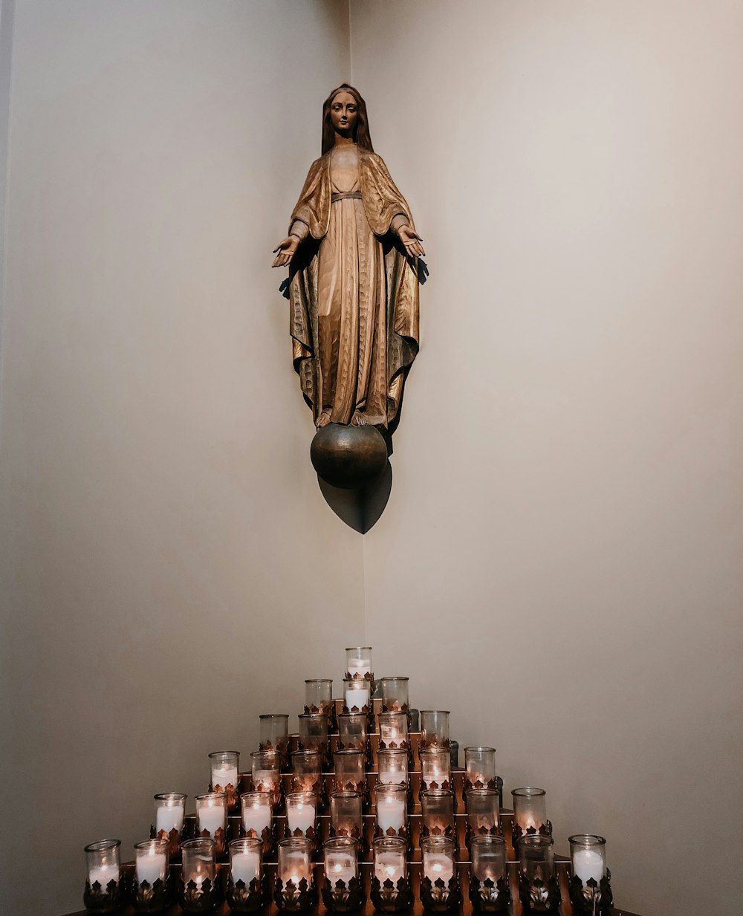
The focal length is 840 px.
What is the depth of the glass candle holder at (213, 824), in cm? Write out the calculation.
Edge pixels: (219, 792), (221, 856)
Physical size ≈ 17.2 cm
Apparent size = √((221 − 219)² + (856 − 792)²) = 64 px
Depth = focal length × physical size / apparent size = 840 × 17.2 / 64 = 225.8 cm
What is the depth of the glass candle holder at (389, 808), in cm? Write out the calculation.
Edge pixels: (391, 783), (391, 836)
Physical size ≈ 13.4 cm
Apparent size = 836 − 783 = 53 px
Depth = focal length × physical size / apparent size = 840 × 13.4 / 53 = 212.4 cm
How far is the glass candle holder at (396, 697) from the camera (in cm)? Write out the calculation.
Edge pixels: (394, 677), (394, 712)
Physical size ≈ 11.8 cm
Apparent size = 712 − 677 = 35 px
Depth = focal length × physical size / apparent size = 840 × 11.8 / 35 = 283.2 cm
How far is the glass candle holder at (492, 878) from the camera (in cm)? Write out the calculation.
Edge pixels: (489, 834), (489, 913)
Physical size ≈ 18.4 cm
Apparent size = 913 − 834 = 79 px
Depth = focal length × physical size / apparent size = 840 × 18.4 / 79 = 195.6 cm
